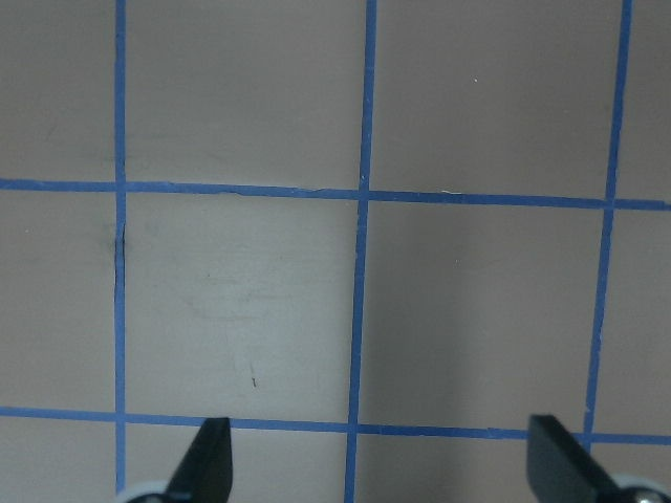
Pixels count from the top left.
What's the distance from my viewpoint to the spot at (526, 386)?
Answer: 19.4 inches.
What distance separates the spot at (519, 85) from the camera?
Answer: 18.4 inches.
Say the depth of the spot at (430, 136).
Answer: 18.6 inches.
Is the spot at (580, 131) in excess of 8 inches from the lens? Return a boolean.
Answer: True
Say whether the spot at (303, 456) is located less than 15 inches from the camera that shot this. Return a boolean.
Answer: False
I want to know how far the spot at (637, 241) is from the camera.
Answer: 18.8 inches.
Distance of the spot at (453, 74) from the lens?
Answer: 18.4 inches.
